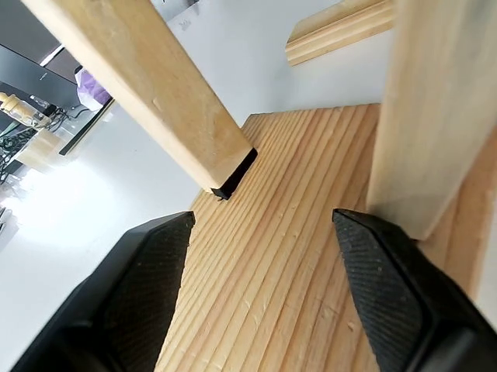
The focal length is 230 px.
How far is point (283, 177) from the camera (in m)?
0.15
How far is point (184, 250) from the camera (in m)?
0.09
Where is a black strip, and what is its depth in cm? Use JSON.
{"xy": [231, 182], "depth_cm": 16.7}
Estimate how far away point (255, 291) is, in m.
0.12
